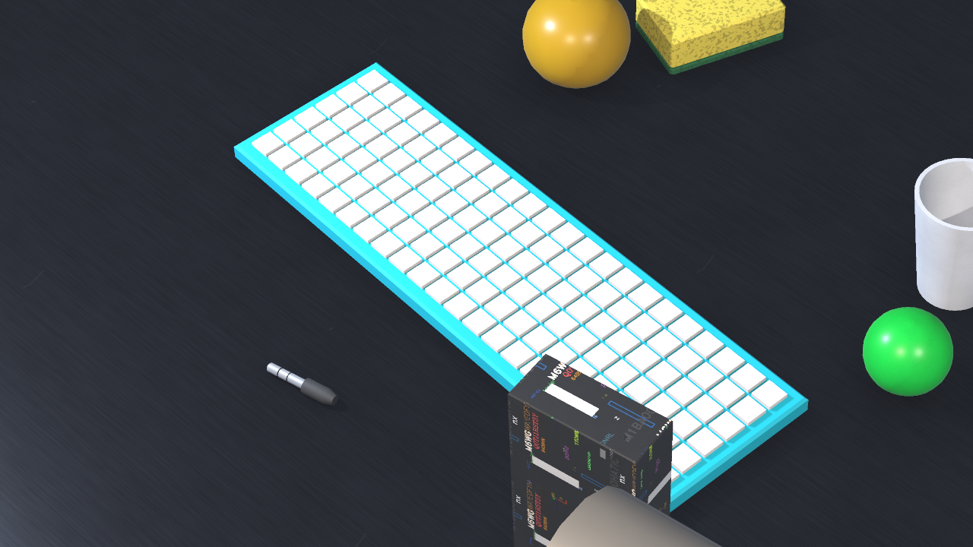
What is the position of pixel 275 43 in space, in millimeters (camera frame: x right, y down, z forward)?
(-157, -171, 1787)

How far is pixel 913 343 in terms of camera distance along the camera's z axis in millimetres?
1496

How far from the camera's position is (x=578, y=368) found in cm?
153.9

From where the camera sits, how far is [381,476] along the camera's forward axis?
150.6 cm

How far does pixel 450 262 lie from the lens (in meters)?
1.61

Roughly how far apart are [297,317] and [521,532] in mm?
282

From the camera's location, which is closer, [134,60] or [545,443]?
[545,443]

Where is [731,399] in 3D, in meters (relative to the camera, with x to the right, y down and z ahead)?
(0.155, 0.080, 1.517)

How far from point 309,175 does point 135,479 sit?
27.0 cm

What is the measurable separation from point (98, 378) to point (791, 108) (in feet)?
1.74

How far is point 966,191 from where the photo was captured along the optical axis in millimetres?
1572

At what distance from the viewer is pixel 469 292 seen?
5.206ft

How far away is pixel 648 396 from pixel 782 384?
0.09 metres

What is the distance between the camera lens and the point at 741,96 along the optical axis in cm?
173.1

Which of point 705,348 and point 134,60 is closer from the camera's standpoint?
point 705,348

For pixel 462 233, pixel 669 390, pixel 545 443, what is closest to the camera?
pixel 545 443

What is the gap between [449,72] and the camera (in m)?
1.76
